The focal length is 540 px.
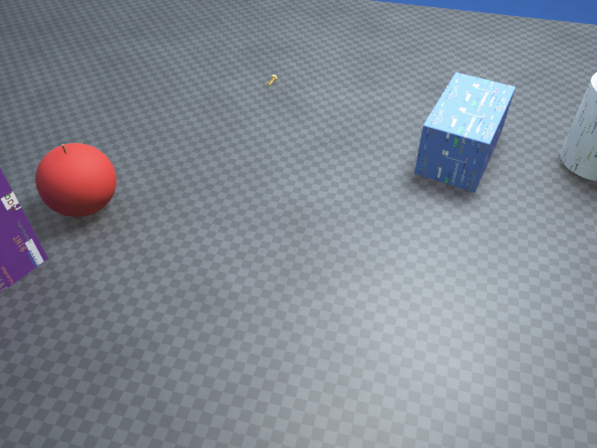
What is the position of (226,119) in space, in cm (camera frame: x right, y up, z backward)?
(-9.3, 13.6, -70.8)

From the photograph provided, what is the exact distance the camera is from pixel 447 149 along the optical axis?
1.920 ft

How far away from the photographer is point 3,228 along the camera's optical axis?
488 mm

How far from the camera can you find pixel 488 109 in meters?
0.598

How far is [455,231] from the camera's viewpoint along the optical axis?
56.5 cm

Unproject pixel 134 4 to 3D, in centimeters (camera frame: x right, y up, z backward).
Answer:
(-28.4, 38.0, -94.8)

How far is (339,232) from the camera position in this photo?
1.858 feet

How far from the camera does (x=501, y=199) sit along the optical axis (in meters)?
0.598

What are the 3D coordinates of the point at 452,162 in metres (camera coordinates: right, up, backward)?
(0.169, 0.068, -0.592)

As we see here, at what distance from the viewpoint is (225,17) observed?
91.2 centimetres

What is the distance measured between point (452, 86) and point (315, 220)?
0.230m

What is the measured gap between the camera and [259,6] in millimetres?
939

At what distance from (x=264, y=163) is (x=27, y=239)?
0.266 metres

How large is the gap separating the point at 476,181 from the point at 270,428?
0.345m

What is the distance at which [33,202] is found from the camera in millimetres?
604
